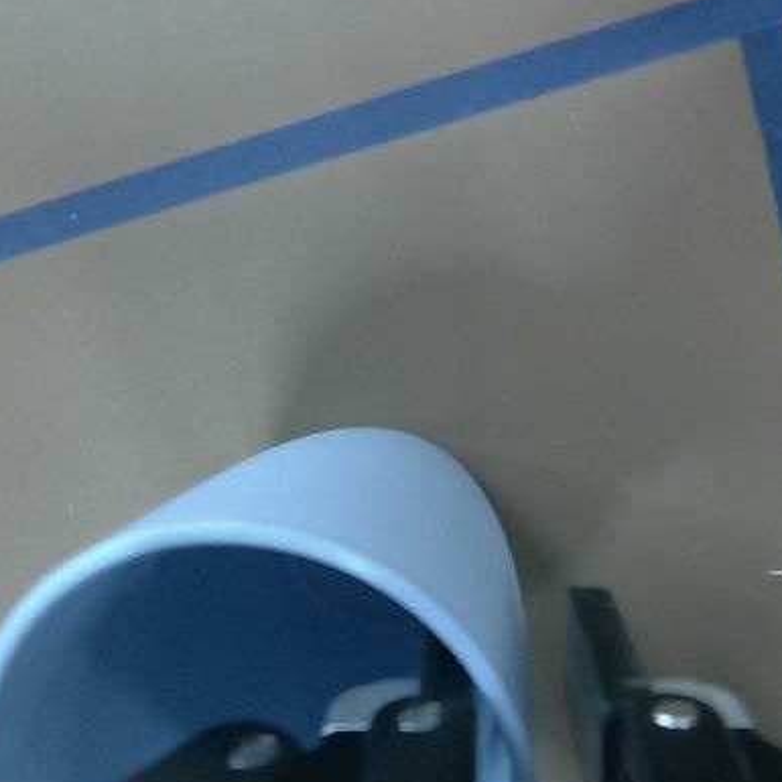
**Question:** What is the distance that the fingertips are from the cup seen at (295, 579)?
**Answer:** 8.1 cm

